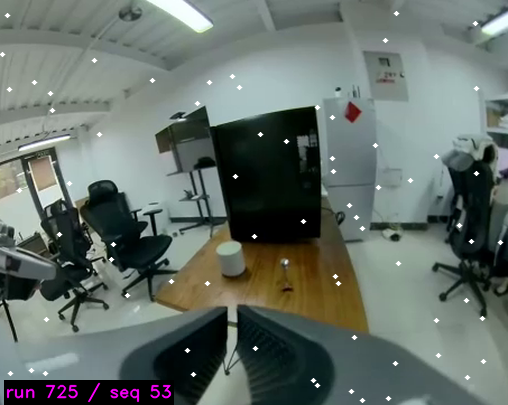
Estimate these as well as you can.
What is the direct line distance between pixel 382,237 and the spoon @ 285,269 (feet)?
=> Approx. 6.5ft.
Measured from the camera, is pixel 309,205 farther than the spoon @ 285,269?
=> Yes.
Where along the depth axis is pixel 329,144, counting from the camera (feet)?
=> Approx. 5.1ft.
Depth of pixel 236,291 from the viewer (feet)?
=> Approx. 1.4ft.
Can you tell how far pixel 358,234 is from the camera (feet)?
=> Approx. 5.9ft.
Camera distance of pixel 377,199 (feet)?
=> Approx. 6.2ft.
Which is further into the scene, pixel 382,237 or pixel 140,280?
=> Pixel 382,237.
